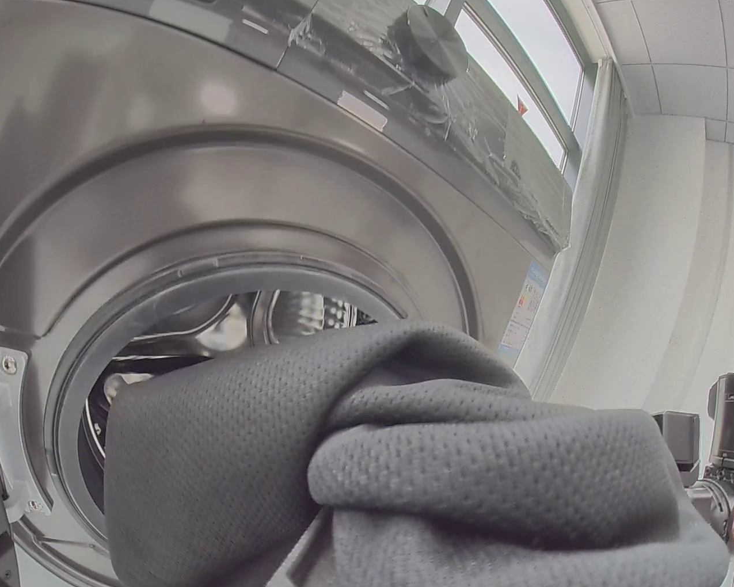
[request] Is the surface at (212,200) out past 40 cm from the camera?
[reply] no
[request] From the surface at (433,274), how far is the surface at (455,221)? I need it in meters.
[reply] 0.047
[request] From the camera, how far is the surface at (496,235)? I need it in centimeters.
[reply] 26.8
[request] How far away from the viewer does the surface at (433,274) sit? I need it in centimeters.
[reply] 24.7
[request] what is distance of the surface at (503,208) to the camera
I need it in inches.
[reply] 10.3
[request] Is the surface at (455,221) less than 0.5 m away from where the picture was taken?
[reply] yes
